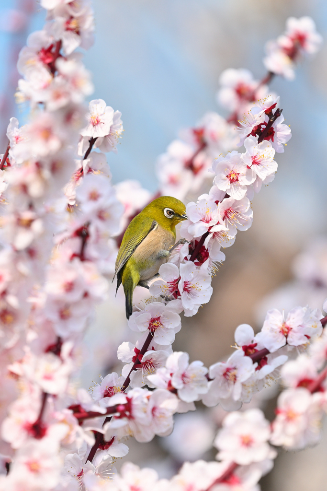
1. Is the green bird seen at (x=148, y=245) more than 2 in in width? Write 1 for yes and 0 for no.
0
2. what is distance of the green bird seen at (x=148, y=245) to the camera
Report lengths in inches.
The camera is 17.7 in from the green bird seen at (x=148, y=245).
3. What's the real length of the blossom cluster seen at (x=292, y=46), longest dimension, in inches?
It measures roughly 2.1 in.
